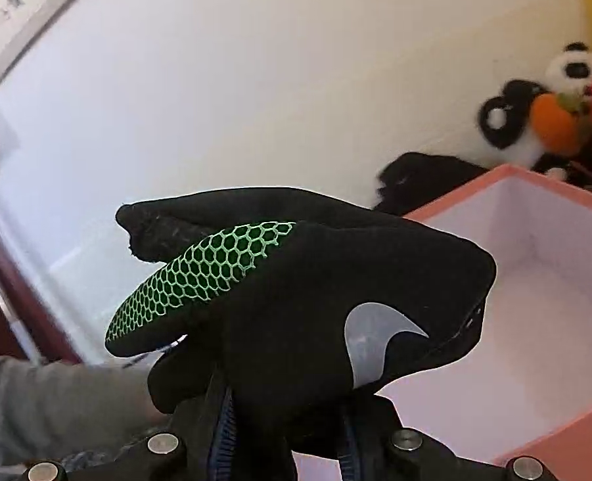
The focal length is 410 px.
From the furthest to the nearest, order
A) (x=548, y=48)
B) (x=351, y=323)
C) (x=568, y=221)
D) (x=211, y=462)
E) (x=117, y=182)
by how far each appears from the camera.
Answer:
(x=117, y=182)
(x=548, y=48)
(x=568, y=221)
(x=351, y=323)
(x=211, y=462)

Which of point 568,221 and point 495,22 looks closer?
point 568,221

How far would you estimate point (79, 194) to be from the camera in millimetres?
871

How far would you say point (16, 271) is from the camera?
98.1 centimetres

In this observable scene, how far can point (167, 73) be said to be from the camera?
2.489 ft

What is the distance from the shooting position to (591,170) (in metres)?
0.50

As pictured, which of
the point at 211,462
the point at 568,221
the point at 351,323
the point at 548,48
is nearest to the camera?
the point at 211,462

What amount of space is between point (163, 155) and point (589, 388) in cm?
82.4

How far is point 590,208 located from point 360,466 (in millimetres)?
322

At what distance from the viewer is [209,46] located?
731 millimetres

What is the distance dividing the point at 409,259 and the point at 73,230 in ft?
3.27

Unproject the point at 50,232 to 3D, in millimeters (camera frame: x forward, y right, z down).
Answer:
(922, -642, -28)

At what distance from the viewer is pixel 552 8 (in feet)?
1.97

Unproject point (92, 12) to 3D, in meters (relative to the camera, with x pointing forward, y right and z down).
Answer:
(0.726, -0.451, -0.525)

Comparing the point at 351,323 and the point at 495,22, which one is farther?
the point at 495,22

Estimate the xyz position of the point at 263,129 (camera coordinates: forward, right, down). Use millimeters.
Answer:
(772, -62, -218)

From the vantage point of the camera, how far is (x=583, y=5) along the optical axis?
582 mm

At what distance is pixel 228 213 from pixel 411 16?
0.73 metres

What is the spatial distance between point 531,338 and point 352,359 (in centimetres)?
32.9

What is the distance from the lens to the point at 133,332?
115mm

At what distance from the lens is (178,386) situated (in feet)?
0.37

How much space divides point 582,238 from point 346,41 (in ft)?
1.85

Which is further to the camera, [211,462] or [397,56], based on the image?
[397,56]
